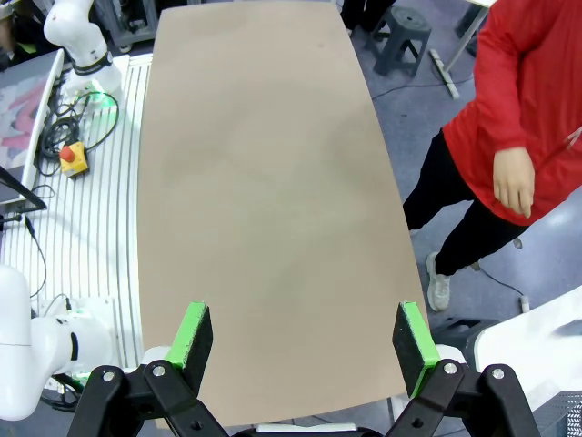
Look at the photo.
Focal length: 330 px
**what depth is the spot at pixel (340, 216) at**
72.1 cm from the camera.

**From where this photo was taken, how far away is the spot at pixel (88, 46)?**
Looks like 70.4 cm.

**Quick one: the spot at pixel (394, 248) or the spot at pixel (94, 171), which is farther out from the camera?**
The spot at pixel (94, 171) is more distant.

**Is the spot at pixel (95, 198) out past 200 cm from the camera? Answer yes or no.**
no

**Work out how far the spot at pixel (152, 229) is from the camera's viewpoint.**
It's about 65.9 cm away.

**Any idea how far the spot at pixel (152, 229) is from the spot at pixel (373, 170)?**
Roughly 52.4 cm.

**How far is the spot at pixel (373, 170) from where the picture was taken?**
Maybe 76.9 cm.

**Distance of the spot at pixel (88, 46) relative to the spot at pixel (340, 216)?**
Approximately 84.0 cm.

